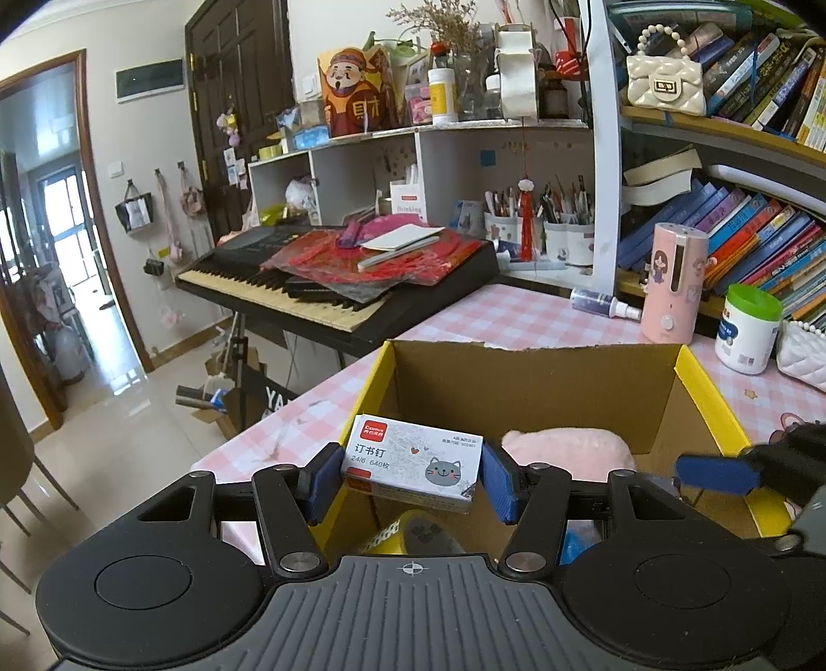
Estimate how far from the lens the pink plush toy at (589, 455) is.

approx. 23.0 centimetres

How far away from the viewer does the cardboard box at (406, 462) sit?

approx. 14.4 centimetres

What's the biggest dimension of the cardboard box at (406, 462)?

approx. 5.2 centimetres

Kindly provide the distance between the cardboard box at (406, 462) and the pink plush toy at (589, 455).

approx. 14.8 centimetres

